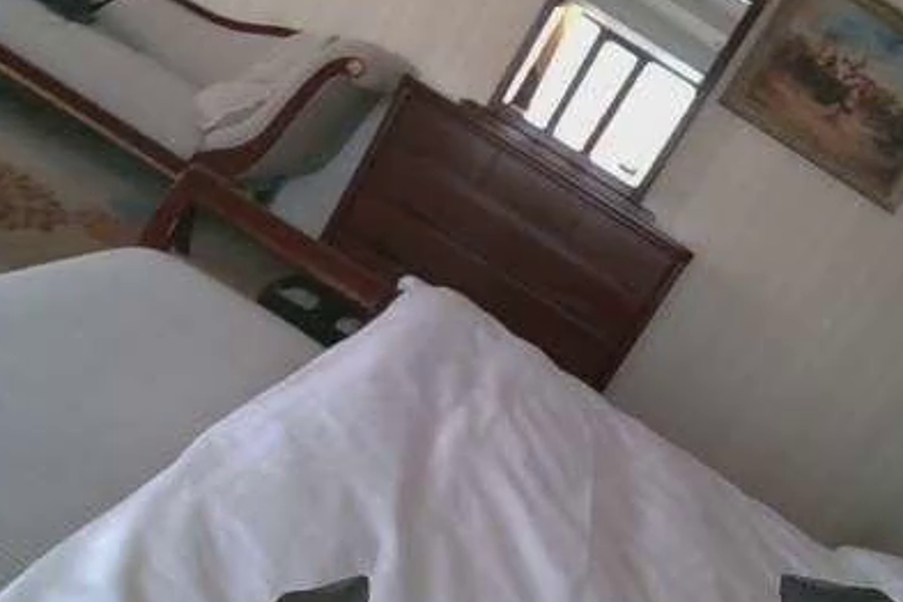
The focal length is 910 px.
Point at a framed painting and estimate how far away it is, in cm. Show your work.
Location: (842, 76)
Endpoints: (807, 156), (901, 12)
Apparent span = sqrt((901 - 807)^2 + (156 - 12)^2) = 172 px
Actual span ≈ 61.1 cm
Distance = focal length * actual span / apparent span = 910 * 61.1 / 172 = 323.3 cm
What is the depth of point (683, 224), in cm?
359.6
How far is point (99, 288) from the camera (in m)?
1.363
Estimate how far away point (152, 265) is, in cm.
157.2
